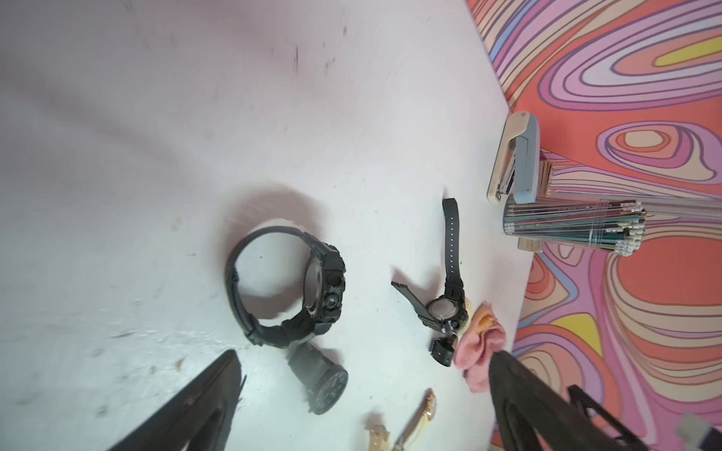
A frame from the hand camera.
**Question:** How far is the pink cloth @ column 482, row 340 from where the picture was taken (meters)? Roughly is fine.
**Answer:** 0.47 m

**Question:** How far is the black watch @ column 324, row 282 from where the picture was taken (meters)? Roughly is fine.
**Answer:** 0.16 m

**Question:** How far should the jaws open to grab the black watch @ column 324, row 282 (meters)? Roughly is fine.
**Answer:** 0.07 m

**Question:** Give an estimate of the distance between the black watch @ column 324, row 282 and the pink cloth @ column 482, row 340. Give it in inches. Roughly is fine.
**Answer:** 17 in

